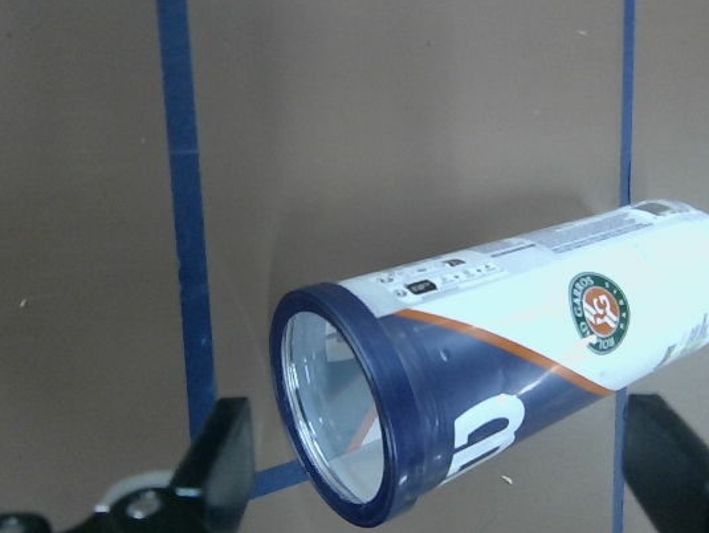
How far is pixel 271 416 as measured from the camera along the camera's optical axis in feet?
0.766

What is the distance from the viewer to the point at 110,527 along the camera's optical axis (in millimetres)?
98

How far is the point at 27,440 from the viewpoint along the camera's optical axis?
7.54 inches

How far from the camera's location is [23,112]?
0.182 meters

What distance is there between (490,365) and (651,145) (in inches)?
8.78

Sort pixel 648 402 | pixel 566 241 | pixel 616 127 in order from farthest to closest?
pixel 616 127, pixel 566 241, pixel 648 402

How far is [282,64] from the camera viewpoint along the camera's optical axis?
22.1cm

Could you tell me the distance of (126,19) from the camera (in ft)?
0.634

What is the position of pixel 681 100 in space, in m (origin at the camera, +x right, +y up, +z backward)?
(0.193, 0.098, -0.353)

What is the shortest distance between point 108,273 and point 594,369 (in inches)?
6.50

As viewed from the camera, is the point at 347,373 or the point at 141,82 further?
the point at 347,373

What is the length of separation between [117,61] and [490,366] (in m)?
0.147

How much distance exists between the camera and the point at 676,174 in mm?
358

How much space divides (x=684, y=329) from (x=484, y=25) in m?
0.154

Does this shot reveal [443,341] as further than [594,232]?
No

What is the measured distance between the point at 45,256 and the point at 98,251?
15mm

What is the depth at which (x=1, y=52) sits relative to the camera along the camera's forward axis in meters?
0.178

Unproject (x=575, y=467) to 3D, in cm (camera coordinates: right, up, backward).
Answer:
(12.2, -11.1, -33.5)

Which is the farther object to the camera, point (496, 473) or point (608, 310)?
point (496, 473)

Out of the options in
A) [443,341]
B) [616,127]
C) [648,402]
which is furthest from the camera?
[616,127]

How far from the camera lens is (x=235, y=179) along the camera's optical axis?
0.710ft

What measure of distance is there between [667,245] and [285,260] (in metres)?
0.157

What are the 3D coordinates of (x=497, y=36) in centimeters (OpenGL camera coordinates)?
(6.4, 10.3, -27.2)
